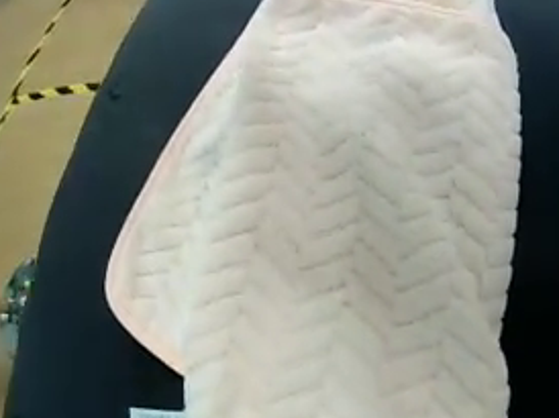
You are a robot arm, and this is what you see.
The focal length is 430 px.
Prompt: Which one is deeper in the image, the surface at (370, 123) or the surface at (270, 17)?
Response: The surface at (270, 17)

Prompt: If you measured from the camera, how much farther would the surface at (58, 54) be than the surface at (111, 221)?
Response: 137 centimetres

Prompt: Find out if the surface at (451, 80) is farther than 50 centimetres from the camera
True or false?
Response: False

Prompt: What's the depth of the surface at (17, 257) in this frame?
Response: 133 centimetres

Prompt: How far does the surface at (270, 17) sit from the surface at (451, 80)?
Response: 13 centimetres

